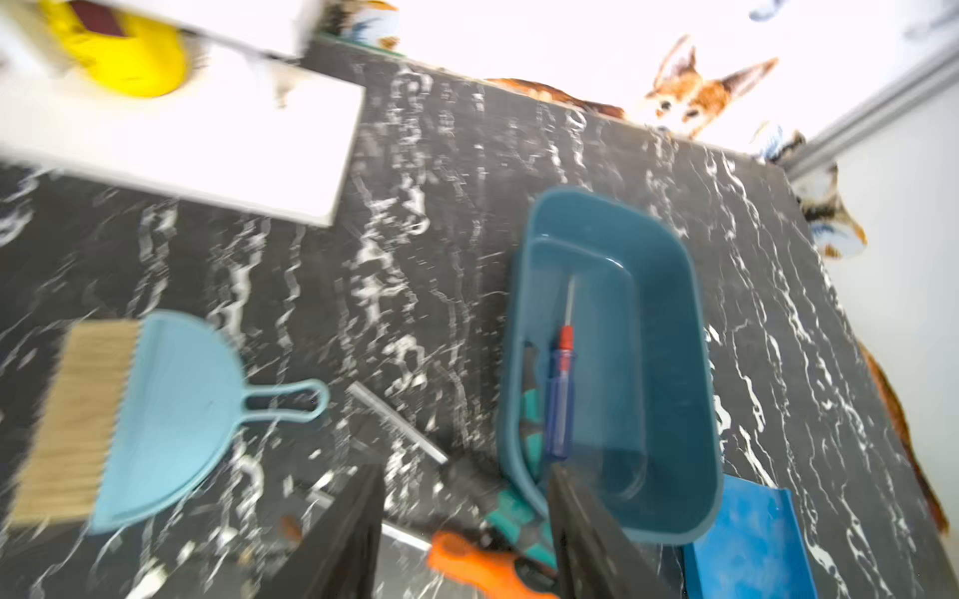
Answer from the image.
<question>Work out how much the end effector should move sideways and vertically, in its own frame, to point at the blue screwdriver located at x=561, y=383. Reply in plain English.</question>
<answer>The alignment correction needed for the blue screwdriver located at x=561, y=383 in gripper coordinates is 8.0 centimeters to the right and 10.8 centimeters down.</answer>
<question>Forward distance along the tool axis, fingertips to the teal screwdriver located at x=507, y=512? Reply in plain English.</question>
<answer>The approach depth from the fingertips to the teal screwdriver located at x=507, y=512 is about 7.8 centimeters.</answer>
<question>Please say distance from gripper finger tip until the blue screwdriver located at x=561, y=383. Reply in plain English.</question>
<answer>The distance separating the blue screwdriver located at x=561, y=383 from the fingertips is 21.2 centimeters.</answer>
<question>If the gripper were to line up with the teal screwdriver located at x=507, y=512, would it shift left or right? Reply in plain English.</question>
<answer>For alignment with the teal screwdriver located at x=507, y=512, the direction of travel is right.</answer>
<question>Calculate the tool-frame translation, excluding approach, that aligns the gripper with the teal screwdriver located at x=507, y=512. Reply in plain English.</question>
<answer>To center the teal screwdriver located at x=507, y=512 on the tool axis, the gripper moves 2.6 centimeters to the right and 14.0 centimeters down.</answer>
